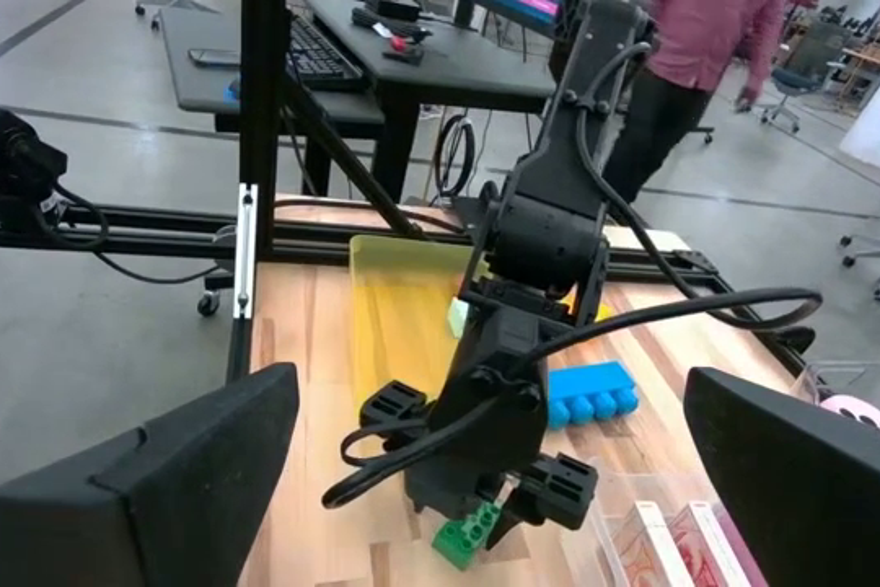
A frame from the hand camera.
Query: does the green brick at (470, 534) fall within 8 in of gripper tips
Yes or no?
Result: no
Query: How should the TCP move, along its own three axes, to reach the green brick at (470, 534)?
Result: right 0.4 in, down 10.6 in, forward 9.1 in
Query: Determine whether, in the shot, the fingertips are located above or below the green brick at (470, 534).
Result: above
